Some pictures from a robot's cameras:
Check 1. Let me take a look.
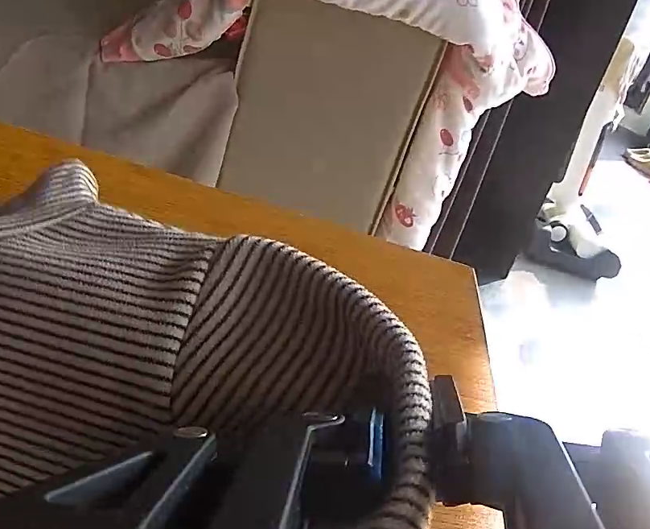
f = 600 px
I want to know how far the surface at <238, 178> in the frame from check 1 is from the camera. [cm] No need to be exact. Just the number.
79
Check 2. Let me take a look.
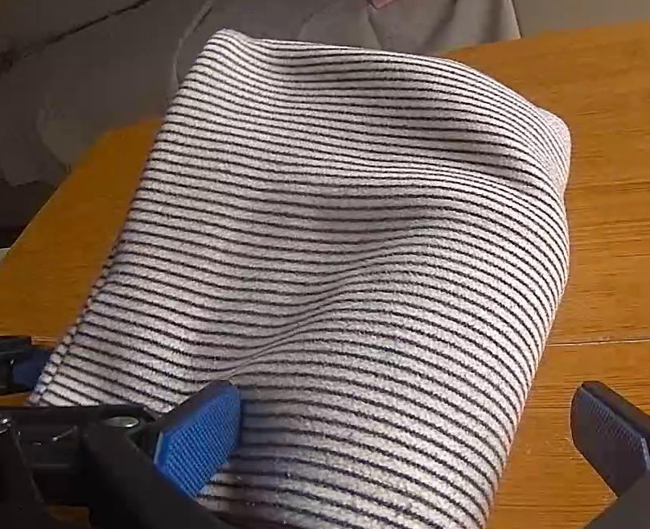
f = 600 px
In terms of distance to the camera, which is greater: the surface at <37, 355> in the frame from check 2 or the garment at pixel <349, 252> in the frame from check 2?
surface at <37, 355> in the frame from check 2
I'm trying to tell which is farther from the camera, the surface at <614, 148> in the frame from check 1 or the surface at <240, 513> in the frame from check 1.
surface at <614, 148> in the frame from check 1
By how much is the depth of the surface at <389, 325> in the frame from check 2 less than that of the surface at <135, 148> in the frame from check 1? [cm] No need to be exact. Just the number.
63
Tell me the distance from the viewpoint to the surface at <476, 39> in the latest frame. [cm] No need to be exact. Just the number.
80
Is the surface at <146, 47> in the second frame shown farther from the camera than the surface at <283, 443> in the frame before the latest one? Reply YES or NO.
YES
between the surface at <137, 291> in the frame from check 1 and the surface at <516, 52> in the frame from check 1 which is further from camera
surface at <516, 52> in the frame from check 1
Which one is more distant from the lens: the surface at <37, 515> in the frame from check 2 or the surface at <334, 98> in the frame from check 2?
surface at <334, 98> in the frame from check 2
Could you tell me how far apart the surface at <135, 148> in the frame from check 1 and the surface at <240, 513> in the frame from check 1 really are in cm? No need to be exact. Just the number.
77
